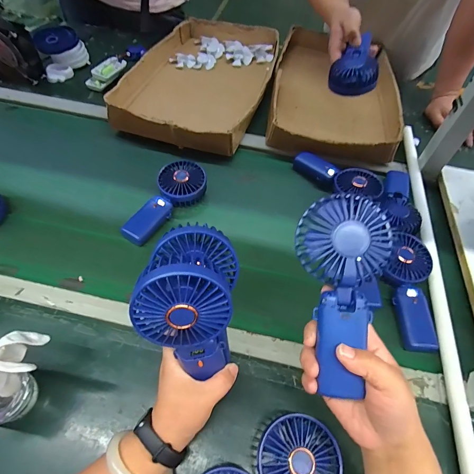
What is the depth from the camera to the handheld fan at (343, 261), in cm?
28.9
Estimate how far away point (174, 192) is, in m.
0.543
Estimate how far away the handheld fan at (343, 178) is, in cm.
62.4
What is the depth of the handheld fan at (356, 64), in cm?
61.3
